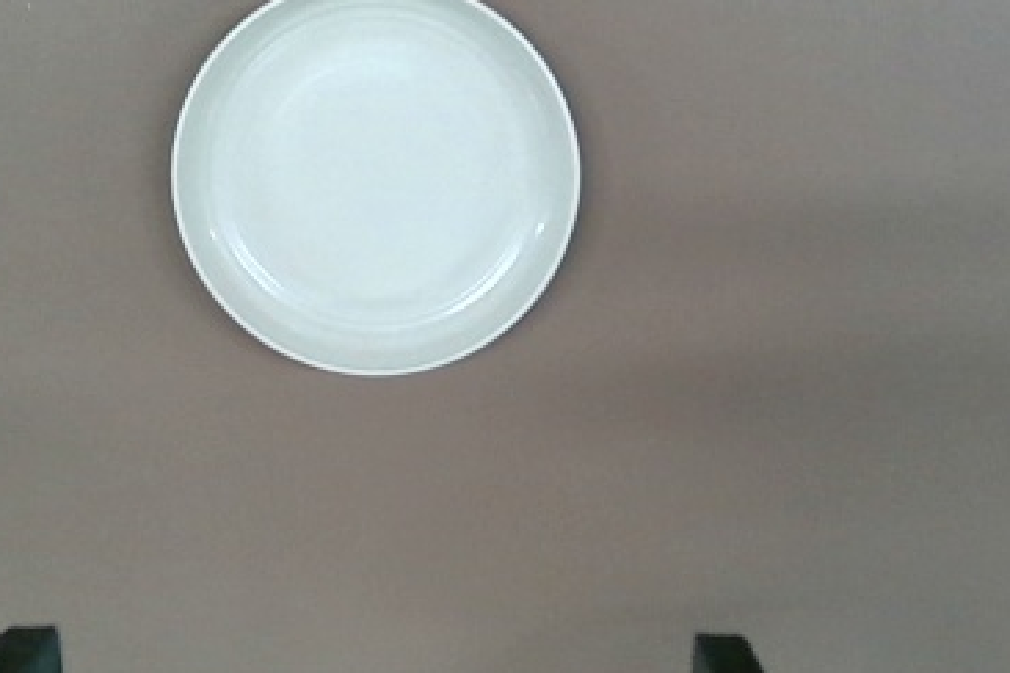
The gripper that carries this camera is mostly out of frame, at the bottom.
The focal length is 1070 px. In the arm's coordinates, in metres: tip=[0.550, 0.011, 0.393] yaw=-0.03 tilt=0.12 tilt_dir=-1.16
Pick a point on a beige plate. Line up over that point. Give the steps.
Beige plate: pixel (376, 175)
Spot straight below the gripper: (386, 212)
Error right in the picture ≈ -0.004 m
Error up in the picture ≈ 0.019 m
Picture right, in the arm's axes = (cos(yaw), sin(yaw)) = (cos(-0.03), sin(-0.03)) = (1.000, -0.030)
Picture up, in the arm's axes = (-sin(yaw), cos(yaw)) = (0.030, 1.000)
Move = error right × picture right + error up × picture up = -0.004 × (1.000, -0.030) + 0.019 × (0.030, 1.000) = (-0.003, 0.019) m
Target = tip + move = (0.550, 0.011) + (-0.003, 0.019) = (0.547, 0.030) m
Distance to move = √((-0.003)² + 0.019²) = 0.019 m
Lined up already (within 0.02 m)? 0.019 < 0.02, so yes
